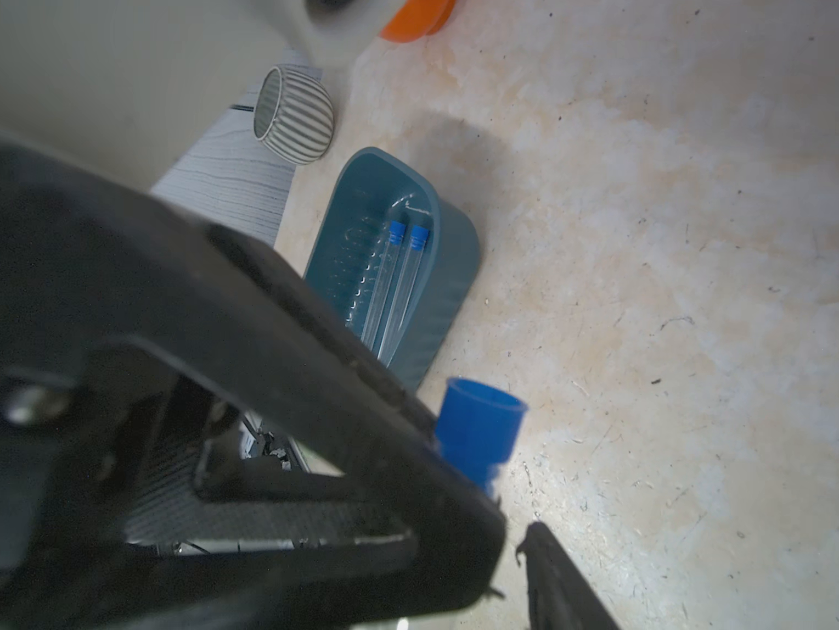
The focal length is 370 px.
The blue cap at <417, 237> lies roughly 27.6 centimetres from the fingertips.
